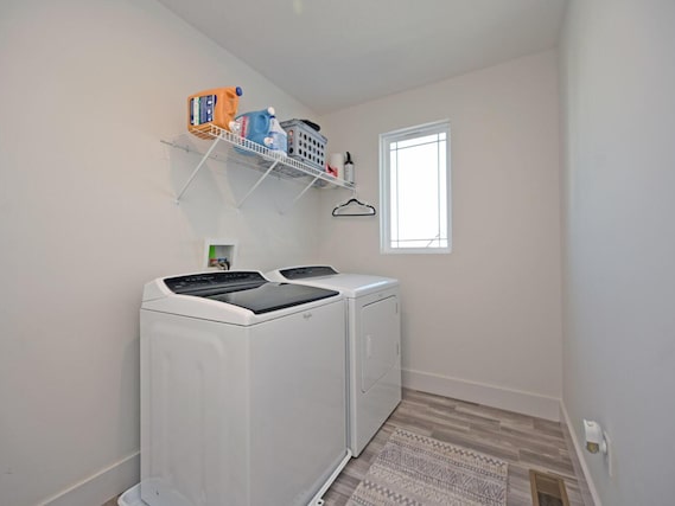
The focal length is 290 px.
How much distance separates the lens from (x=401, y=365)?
8.31 ft

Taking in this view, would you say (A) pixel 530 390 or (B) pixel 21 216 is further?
(A) pixel 530 390

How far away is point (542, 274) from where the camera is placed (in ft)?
6.70

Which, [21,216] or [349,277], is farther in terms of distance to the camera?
[349,277]

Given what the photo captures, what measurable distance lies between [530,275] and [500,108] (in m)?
1.22

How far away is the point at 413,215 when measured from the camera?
8.53ft

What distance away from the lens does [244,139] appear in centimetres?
159

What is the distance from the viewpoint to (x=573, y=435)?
161cm

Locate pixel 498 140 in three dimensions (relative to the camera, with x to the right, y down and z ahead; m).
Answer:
(1.17, -0.82, 2.17)

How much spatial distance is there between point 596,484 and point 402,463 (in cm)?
82

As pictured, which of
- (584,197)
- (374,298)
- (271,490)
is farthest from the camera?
(374,298)

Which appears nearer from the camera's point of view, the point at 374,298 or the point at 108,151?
the point at 108,151

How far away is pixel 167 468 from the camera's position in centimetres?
125

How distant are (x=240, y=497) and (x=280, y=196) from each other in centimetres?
197

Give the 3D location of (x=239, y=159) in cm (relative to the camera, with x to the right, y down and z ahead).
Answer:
(-69, -65, 203)

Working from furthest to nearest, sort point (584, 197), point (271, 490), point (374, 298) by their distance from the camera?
point (374, 298) → point (584, 197) → point (271, 490)

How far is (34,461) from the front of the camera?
3.77ft

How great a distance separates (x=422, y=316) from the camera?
2.46 metres

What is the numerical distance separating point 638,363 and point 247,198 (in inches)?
81.4

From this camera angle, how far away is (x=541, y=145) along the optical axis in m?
2.03

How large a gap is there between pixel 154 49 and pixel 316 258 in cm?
194

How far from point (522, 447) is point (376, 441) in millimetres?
846

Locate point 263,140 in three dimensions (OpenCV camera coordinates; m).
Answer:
(-0.43, -0.66, 1.71)
